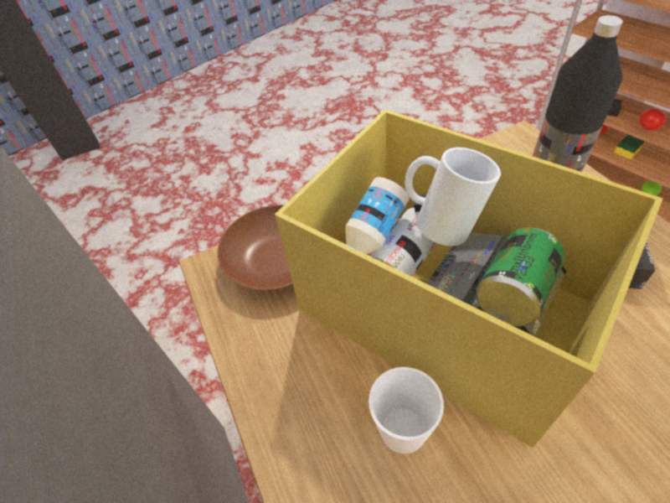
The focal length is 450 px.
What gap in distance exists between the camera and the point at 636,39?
1.523m

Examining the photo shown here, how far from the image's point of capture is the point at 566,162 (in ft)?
2.492

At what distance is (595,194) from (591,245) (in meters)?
0.088

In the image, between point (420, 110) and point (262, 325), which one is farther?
point (420, 110)

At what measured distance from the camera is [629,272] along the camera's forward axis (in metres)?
0.470

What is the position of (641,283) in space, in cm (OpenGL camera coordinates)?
(47.0, -4.9, -69.7)

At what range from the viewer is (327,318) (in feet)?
2.276

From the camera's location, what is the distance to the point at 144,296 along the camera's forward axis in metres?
1.722

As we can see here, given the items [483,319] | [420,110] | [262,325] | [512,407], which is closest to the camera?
[483,319]

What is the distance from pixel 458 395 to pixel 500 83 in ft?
7.407

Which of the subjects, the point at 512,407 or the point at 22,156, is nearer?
the point at 512,407

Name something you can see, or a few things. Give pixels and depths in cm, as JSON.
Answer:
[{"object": "bottle", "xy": [375, 215], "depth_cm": 61.1}, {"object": "mug", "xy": [453, 194], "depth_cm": 55.6}, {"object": "can", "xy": [521, 277], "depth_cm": 50.6}]

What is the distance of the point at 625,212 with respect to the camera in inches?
22.23

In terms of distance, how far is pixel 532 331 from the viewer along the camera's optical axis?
59.2 centimetres

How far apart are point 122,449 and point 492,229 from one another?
597 mm

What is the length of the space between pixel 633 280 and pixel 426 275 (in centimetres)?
31.0

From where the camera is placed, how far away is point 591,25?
1608 millimetres

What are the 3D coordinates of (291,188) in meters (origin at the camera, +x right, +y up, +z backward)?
(-0.194, 0.284, -2.042)
